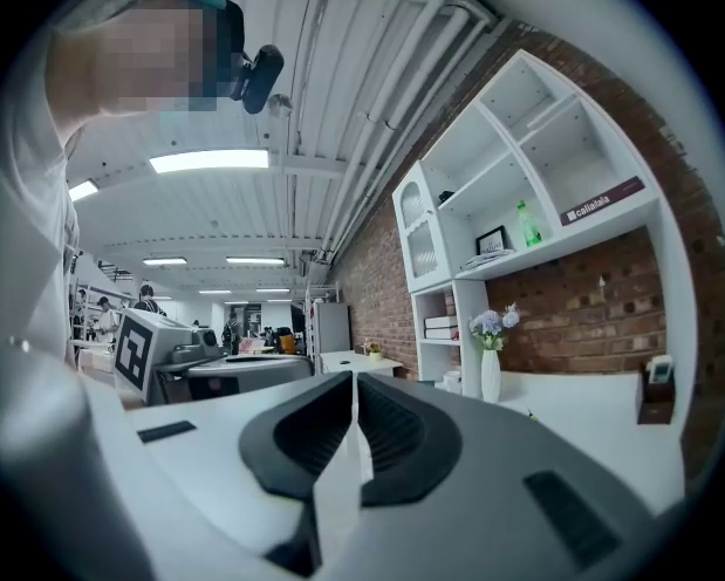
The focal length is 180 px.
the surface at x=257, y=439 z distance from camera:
3.8 centimeters.
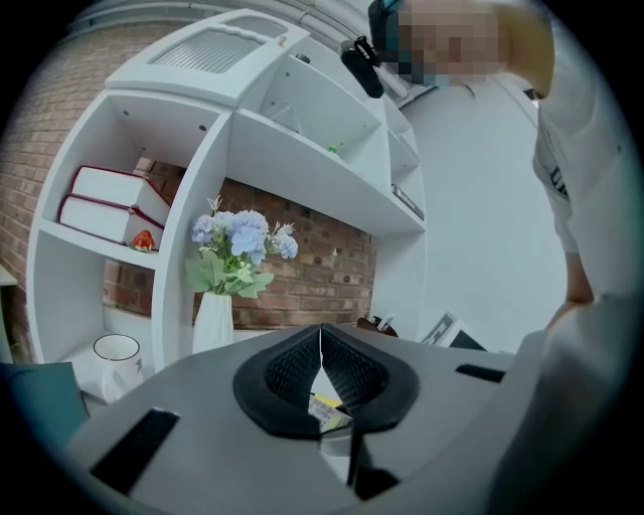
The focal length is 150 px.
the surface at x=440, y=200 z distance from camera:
51.4 centimeters.
